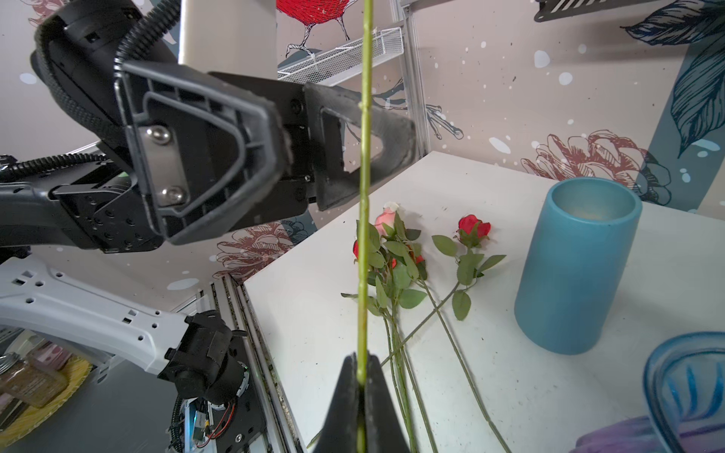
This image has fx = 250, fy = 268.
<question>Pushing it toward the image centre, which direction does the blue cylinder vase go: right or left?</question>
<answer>Left.</answer>
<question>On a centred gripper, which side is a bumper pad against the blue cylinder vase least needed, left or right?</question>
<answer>Left.</answer>
